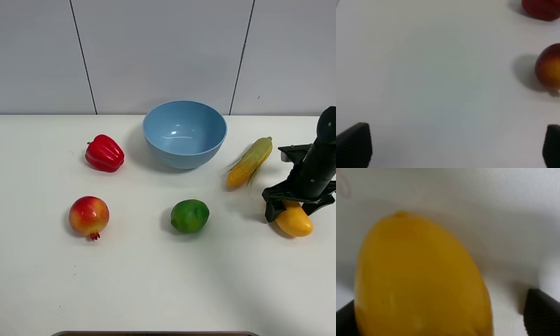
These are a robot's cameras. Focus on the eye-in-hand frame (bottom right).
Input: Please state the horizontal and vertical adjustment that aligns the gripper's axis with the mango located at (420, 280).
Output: 1.5 centimetres left and 3.4 centimetres up
